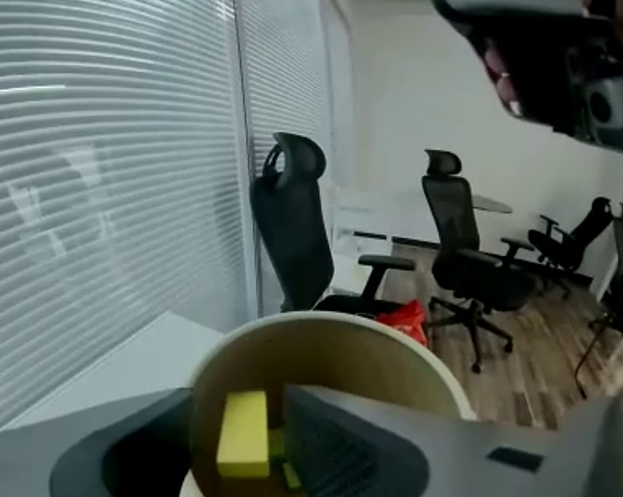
Pixel (353, 136) and pixel (69, 147): distance, in mm? No need to be exact.
2473 mm

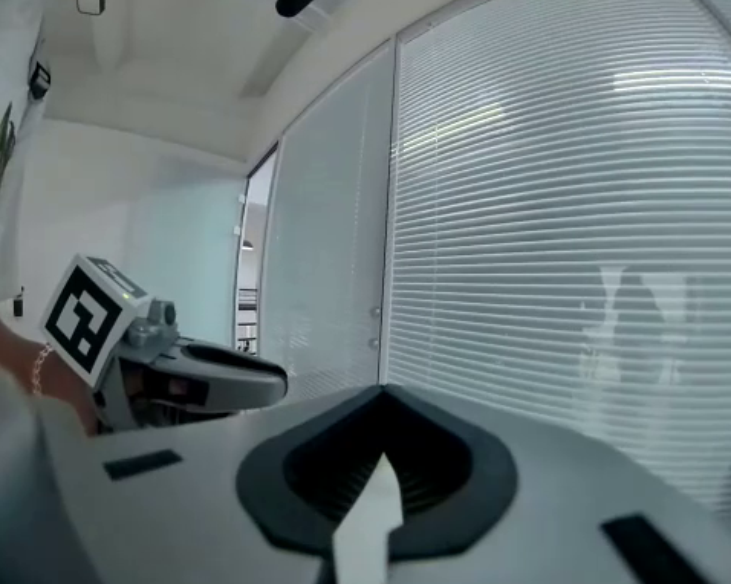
Pixel (263, 127) and pixel (297, 121): distance, in mm? No need to be exact.
909 mm

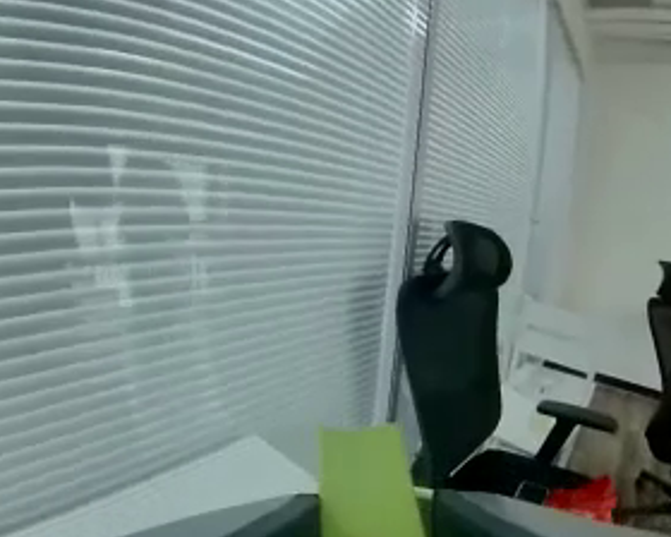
Pixel (530, 408) and pixel (375, 202): distance, in mm? No need to be exact.
1147 mm

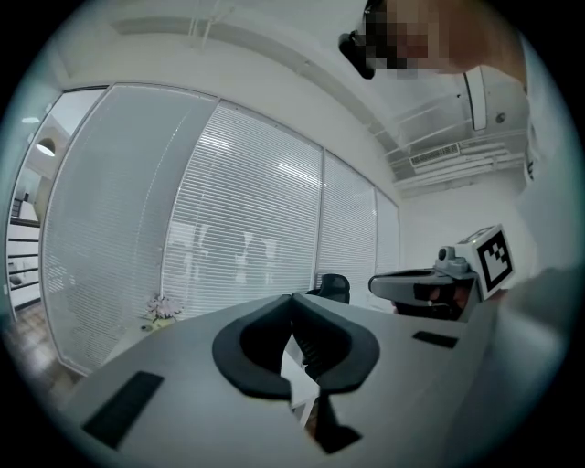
Pixel (242, 196) and pixel (171, 269): distance, in mm? No need to be exact.
631 mm

